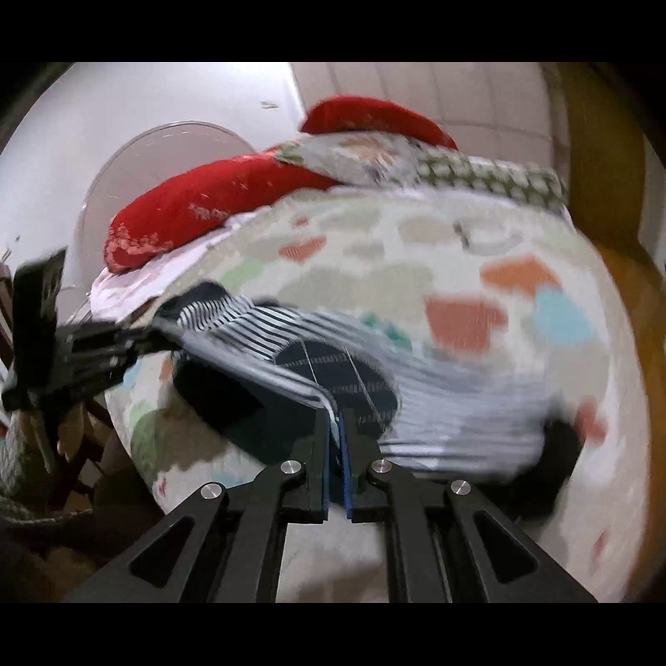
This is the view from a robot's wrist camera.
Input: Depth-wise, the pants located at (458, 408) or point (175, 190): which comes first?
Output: pants located at (458, 408)
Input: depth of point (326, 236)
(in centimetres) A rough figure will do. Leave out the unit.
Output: 43
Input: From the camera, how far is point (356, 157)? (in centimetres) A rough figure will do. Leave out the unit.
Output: 56
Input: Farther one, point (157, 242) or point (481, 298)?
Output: point (157, 242)
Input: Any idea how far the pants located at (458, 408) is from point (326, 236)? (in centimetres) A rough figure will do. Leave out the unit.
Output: 37
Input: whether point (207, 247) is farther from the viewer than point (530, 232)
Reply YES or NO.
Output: YES
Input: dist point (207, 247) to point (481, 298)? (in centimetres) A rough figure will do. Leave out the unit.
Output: 58
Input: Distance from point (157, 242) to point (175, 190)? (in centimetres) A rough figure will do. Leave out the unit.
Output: 19
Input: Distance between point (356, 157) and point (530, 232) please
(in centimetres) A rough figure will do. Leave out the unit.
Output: 50
